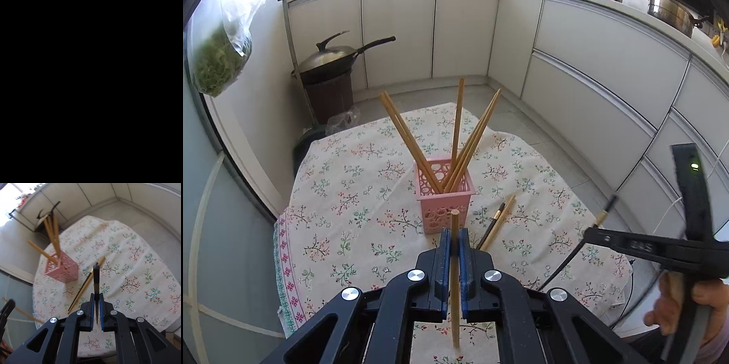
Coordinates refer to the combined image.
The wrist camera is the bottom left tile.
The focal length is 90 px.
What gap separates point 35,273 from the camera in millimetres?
705

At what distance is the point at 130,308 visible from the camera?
19.6cm

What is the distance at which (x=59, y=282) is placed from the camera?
0.353 m

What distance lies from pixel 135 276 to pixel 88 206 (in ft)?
3.944

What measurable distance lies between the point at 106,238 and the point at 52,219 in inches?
33.12

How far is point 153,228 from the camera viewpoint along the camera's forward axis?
1.654 feet

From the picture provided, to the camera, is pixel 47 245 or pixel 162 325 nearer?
pixel 162 325

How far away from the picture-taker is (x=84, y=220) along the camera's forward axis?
0.452 metres

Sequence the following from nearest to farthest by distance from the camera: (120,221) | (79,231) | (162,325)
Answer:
1. (162,325)
2. (79,231)
3. (120,221)

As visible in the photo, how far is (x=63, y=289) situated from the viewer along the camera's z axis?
0.326 m

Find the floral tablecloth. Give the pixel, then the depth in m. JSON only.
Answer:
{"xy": [133, 266], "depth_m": 0.233}

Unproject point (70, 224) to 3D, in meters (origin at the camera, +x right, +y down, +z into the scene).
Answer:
(-0.305, -0.721, 1.099)

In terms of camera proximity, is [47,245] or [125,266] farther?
[47,245]

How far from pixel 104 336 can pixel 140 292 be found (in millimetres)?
163

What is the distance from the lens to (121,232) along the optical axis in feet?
0.982

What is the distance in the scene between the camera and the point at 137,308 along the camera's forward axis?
18.6cm

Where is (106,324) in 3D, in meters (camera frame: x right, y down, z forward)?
(0.013, 0.045, 0.064)

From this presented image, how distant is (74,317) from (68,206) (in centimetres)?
125.5

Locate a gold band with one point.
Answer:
(96, 287)
